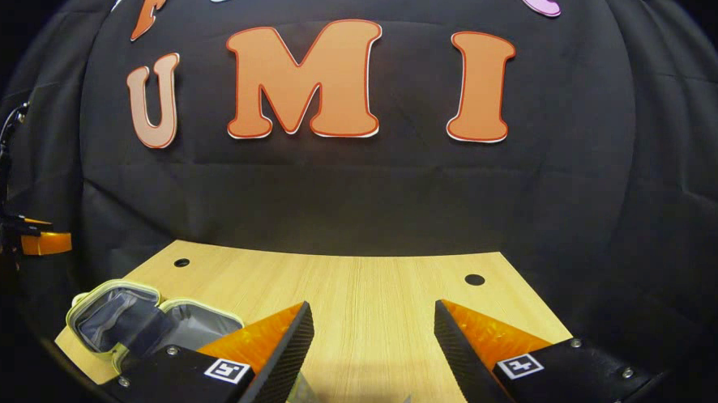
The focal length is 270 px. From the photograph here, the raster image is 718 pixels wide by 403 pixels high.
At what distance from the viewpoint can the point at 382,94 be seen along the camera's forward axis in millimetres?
511

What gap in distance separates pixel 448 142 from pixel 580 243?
0.532m

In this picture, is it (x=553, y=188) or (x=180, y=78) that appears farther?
(x=553, y=188)

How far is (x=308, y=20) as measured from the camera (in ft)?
1.396

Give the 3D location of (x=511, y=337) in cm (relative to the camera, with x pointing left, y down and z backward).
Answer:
(-7.1, 7.4, -9.0)

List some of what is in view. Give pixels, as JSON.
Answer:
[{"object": "suitcase", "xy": [126, 313]}]

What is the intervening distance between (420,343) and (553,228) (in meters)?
0.549

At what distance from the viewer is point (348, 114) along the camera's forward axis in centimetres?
53.3

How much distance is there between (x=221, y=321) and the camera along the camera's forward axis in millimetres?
373

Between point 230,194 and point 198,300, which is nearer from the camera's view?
point 198,300

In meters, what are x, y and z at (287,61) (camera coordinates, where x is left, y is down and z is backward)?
(0.158, -0.340, -0.472)

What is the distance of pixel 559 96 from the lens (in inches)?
18.65

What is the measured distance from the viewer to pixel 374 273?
0.647 meters

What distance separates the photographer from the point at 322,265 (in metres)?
0.682

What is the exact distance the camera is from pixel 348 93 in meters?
0.509

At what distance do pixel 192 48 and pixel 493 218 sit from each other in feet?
3.135

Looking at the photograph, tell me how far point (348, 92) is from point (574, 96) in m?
0.610
